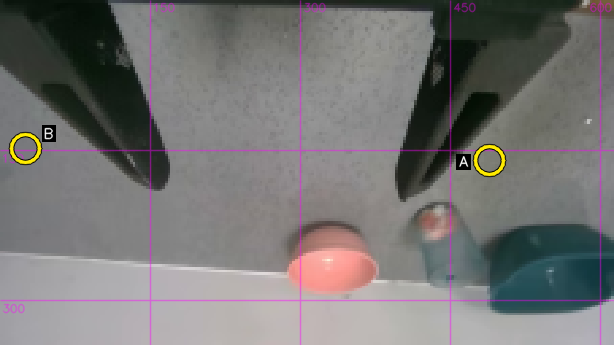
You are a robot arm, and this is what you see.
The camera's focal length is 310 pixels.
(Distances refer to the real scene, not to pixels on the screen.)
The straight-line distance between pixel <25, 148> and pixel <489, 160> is sixty-four centimetres.
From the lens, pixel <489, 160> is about forty-four centimetres away.
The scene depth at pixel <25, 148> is forty-two centimetres.
